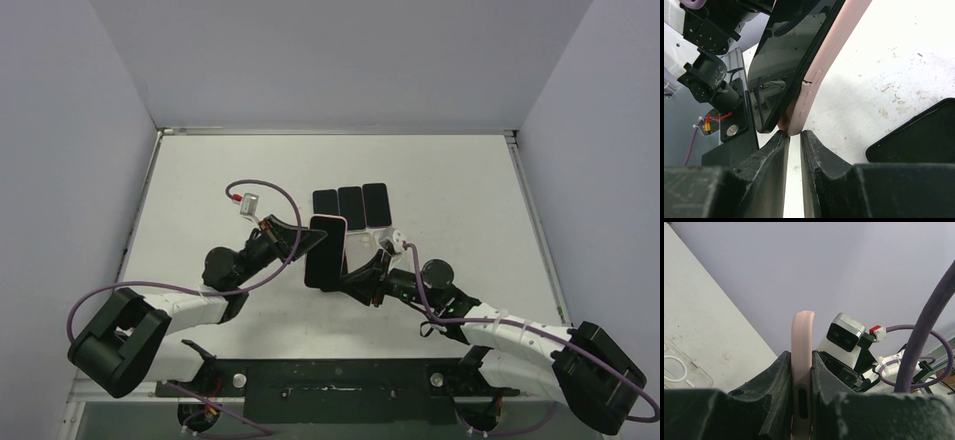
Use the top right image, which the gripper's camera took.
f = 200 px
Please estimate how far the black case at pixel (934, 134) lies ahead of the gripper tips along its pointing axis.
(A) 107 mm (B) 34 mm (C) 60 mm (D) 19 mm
C
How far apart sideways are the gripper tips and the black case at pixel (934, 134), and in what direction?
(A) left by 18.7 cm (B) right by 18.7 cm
B
